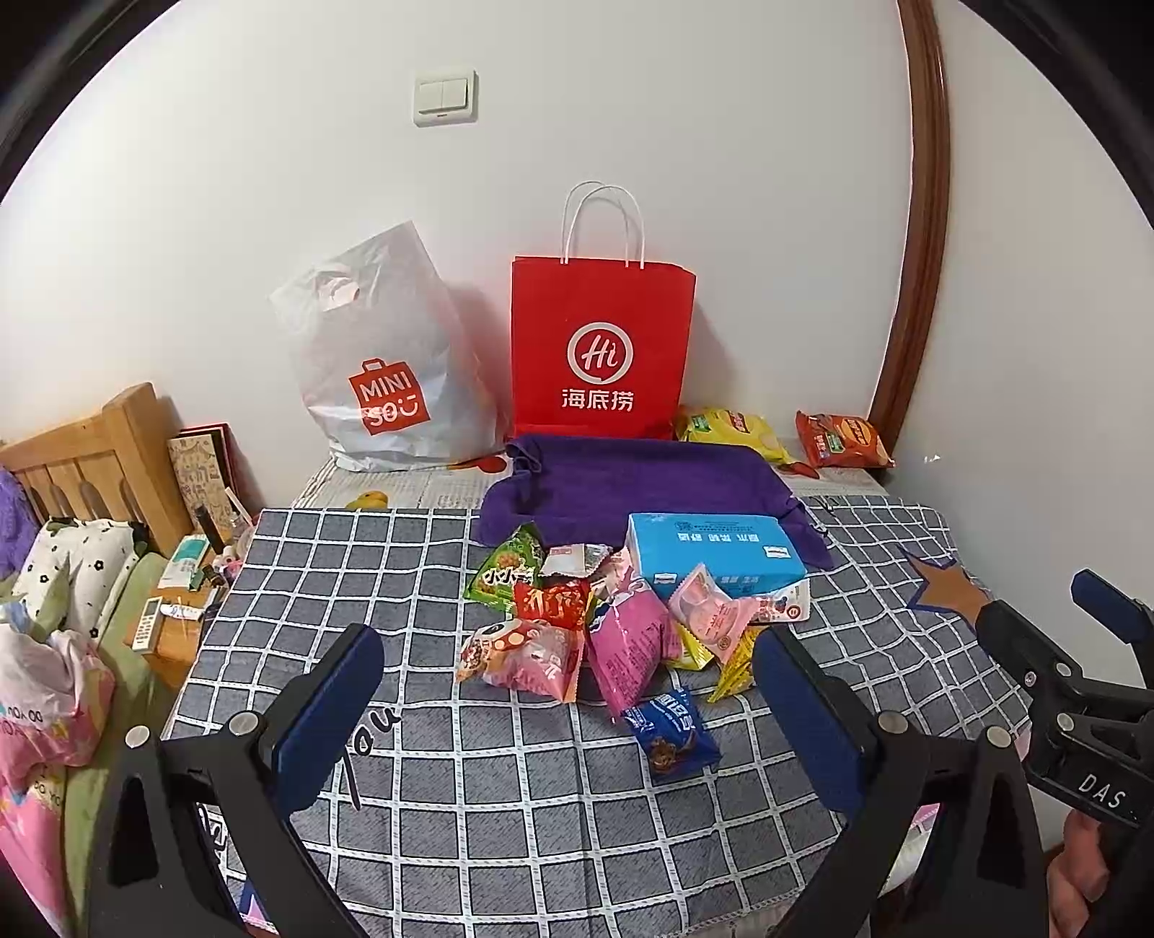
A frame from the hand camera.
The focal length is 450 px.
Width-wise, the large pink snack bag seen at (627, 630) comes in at 2.1 inches.
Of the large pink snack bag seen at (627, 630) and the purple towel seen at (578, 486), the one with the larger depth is the purple towel.
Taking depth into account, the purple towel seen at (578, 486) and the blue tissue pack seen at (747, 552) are 9.6 inches apart.
